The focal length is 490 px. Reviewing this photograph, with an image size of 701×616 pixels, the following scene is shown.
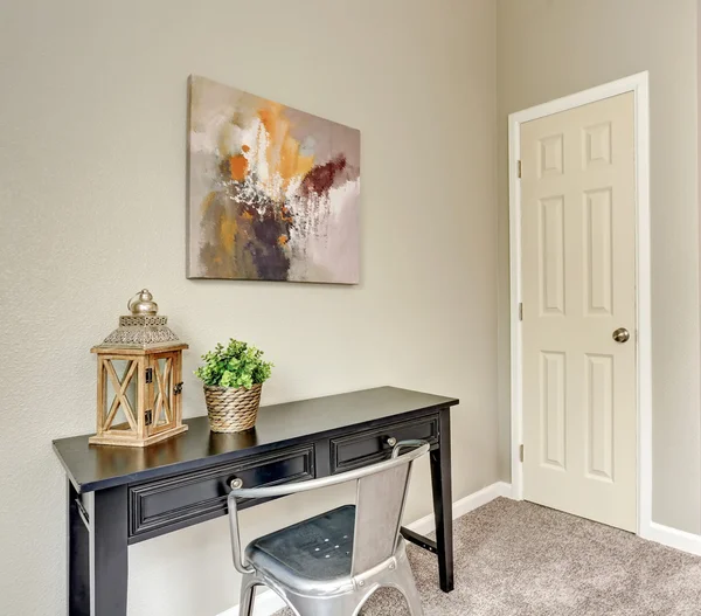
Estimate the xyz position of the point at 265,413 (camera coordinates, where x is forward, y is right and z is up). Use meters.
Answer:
(1.65, -0.28, -0.35)

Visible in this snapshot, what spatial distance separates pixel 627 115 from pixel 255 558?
2.45m

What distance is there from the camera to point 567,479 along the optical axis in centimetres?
256

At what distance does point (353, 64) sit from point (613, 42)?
1326 mm

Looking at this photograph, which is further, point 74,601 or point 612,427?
point 612,427

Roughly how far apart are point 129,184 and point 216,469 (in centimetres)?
88

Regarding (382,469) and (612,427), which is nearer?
(382,469)

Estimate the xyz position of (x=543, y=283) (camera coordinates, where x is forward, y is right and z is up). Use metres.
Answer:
(2.66, 1.04, 0.13)

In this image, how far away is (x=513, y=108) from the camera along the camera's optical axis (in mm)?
2781

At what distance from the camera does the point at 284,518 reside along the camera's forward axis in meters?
1.84

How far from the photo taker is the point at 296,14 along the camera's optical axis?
6.21ft

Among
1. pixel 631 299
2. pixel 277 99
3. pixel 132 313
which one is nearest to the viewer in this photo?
pixel 132 313

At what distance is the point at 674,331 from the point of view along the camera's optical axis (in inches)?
87.0

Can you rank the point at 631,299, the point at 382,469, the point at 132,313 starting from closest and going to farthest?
the point at 382,469 < the point at 132,313 < the point at 631,299

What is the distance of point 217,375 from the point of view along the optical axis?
1.41m

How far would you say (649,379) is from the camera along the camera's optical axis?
228cm

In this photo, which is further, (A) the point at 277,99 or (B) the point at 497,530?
(B) the point at 497,530

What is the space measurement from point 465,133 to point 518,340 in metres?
1.17

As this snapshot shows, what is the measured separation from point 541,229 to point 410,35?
1195 millimetres

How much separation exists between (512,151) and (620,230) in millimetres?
764

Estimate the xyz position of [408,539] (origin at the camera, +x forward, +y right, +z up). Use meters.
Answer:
(2.01, 0.24, -0.94)

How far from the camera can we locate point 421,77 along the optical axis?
94.7 inches

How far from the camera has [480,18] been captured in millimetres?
2764
